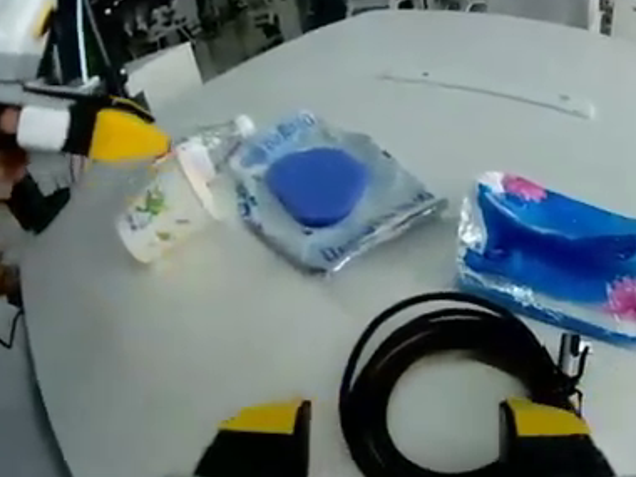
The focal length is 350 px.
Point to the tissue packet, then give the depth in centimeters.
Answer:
(571, 258), 17.0 centimeters

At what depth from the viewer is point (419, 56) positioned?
51.9 centimetres

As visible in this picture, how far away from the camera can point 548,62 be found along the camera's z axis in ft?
1.388

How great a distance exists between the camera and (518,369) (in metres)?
0.150

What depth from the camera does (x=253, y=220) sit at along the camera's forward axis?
29.0 centimetres

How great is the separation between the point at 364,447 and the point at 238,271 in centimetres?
15.8

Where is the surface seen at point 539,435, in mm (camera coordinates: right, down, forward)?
(55, 52, 67)

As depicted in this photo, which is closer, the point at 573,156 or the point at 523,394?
the point at 523,394

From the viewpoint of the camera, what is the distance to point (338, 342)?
19.6cm

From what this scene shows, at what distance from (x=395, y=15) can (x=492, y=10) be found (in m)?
0.624

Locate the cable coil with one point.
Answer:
(437, 397)

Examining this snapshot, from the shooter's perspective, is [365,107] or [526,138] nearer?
[526,138]

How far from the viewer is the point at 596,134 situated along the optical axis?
26.8 cm

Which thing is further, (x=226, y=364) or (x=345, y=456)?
(x=226, y=364)

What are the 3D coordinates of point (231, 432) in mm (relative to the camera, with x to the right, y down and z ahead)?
(-28, 56, 90)

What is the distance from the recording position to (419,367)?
171mm

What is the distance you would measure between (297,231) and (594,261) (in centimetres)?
20.6

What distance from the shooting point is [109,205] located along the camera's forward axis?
0.429 m

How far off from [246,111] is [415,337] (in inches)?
17.33
